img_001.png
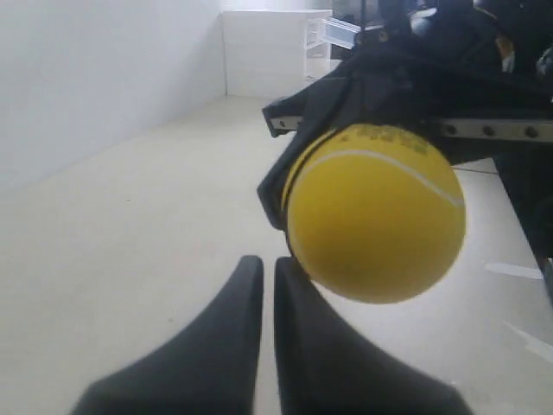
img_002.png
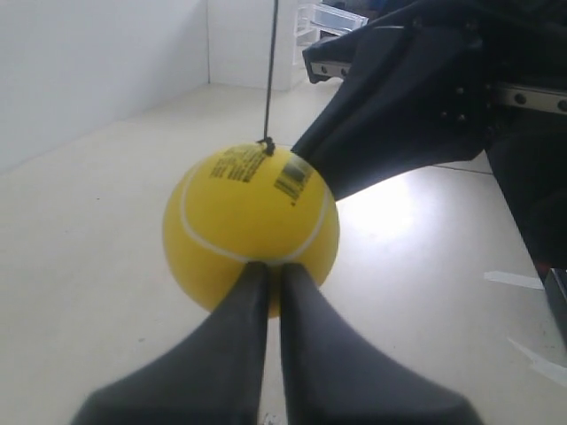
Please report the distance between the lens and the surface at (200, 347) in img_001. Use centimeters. ~7.0cm
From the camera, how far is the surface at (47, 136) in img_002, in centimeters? ~69.8cm
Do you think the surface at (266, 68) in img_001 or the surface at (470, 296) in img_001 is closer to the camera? the surface at (470, 296) in img_001
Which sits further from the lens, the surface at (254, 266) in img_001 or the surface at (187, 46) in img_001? the surface at (187, 46) in img_001
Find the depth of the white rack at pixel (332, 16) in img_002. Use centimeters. ~127.1cm
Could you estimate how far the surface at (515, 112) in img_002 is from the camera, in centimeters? ~18.1cm
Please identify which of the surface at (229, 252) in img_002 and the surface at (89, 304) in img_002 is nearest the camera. the surface at (229, 252) in img_002
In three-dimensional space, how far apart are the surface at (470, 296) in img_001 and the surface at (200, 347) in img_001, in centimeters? ~42.4cm
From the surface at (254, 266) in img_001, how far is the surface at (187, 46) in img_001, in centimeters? ~100.7cm
